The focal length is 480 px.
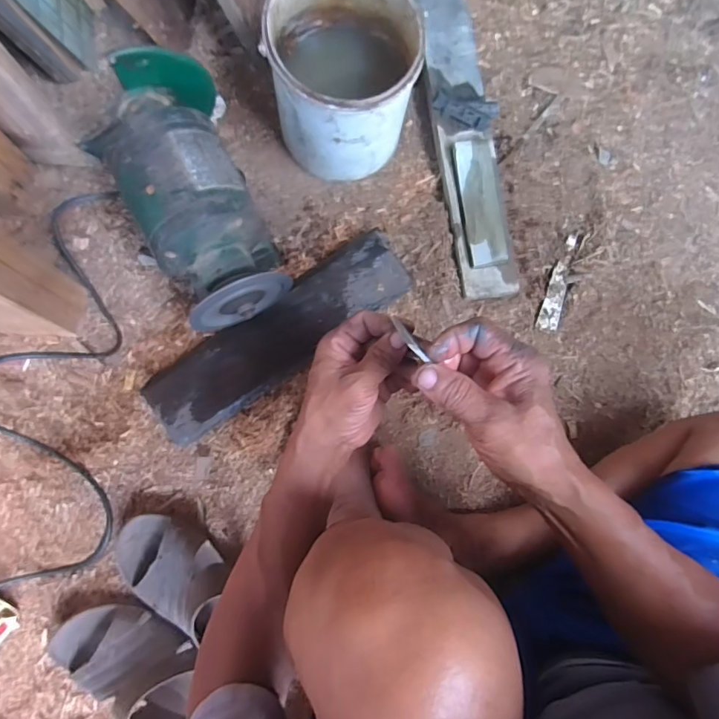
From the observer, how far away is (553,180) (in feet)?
2.306

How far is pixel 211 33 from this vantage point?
706 millimetres

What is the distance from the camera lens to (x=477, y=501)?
0.654 metres

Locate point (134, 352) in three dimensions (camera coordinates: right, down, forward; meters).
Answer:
(-0.306, -0.009, 0.669)

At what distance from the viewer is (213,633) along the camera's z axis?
39.1 cm

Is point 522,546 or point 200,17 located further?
point 200,17

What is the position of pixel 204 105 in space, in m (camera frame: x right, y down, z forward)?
(-0.188, -0.311, 0.599)

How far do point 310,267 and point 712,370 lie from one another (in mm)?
596

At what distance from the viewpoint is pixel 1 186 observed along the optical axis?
64.6cm

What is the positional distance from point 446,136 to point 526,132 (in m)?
0.135

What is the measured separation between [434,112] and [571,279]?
31.4cm

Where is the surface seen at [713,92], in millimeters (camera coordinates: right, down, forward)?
(561, -421, 738)

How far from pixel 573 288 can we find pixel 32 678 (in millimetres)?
915

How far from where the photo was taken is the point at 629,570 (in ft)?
1.062

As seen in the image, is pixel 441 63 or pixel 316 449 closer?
pixel 316 449

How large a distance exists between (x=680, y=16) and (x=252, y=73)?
691 mm

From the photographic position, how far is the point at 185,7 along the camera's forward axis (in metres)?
0.707

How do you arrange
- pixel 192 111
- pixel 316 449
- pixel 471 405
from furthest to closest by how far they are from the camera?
pixel 192 111, pixel 316 449, pixel 471 405

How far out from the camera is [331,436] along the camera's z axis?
1.315 ft

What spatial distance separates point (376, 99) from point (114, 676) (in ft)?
2.489

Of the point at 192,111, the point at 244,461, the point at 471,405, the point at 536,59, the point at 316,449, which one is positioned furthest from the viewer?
the point at 536,59

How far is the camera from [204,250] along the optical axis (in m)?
0.520

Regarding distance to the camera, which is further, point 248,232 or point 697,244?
point 697,244
